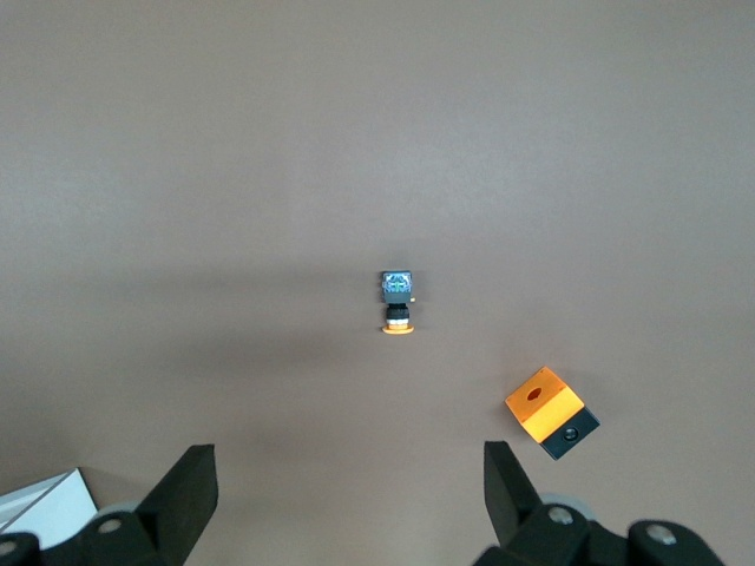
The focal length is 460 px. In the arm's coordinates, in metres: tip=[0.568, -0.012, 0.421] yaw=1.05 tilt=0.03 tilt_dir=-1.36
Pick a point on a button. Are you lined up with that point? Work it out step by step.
Button: pixel (399, 302)
Spot straight below the gripper: (375, 287)
Error right in the image ≈ 0.030 m
Error up in the image ≈ -0.016 m
Image right, in the arm's axes = (cos(yaw), sin(yaw)) = (cos(1.05), sin(1.05)) = (0.498, 0.867)
Image up, in the arm's axes = (-sin(yaw), cos(yaw)) = (-0.867, 0.498)
Move = error right × image right + error up × image up = 0.030 × (0.498, 0.867) + (-0.016) × (-0.867, 0.498) = (0.029, 0.018) m
Target = tip + move = (0.568, -0.012) + (0.029, 0.018) = (0.597, 0.006) m
Distance to move = √(0.029² + 0.018²) = 0.034 m
Lined up (within 0.02 m)? 0.034 ≥ 0.02, so no
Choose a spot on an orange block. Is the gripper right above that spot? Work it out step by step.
Orange block: pixel (550, 409)
Spot straight below the gripper: (375, 287)
Error right in the image ≈ 0.203 m
Error up in the image ≈ -0.138 m
Image right, in the arm's axes = (cos(yaw), sin(yaw)) = (cos(1.05), sin(1.05)) = (0.498, 0.867)
Image up, in the arm's axes = (-sin(yaw), cos(yaw)) = (-0.867, 0.498)
Move = error right × image right + error up × image up = 0.203 × (0.498, 0.867) + (-0.138) × (-0.867, 0.498) = (0.221, 0.107) m
Target = tip + move = (0.568, -0.012) + (0.221, 0.107) = (0.789, 0.095) m
Distance to move = √(0.221² + 0.107²) = 0.246 m
Lined up (within 0.02 m)? 0.246 ≥ 0.02, so no
